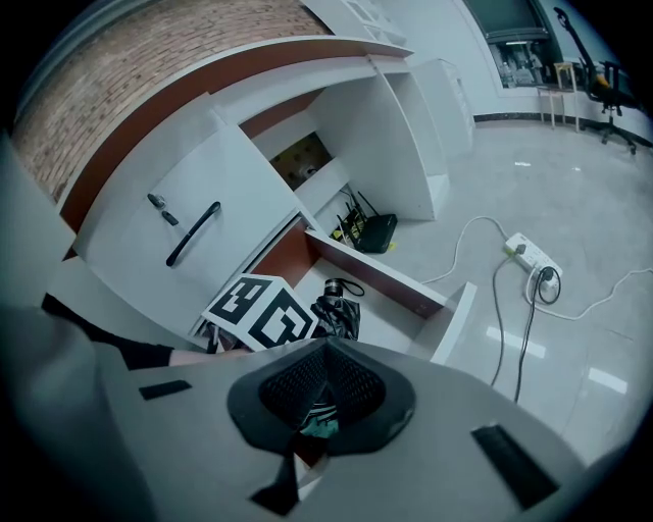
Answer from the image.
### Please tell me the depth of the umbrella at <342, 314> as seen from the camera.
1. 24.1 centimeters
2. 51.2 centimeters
1.

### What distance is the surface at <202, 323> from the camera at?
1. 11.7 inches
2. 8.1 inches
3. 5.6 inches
2.

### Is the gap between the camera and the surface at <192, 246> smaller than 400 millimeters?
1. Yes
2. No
1.

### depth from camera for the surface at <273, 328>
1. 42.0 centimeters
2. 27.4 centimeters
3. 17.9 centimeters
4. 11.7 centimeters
4.

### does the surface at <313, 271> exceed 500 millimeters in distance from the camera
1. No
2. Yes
1.

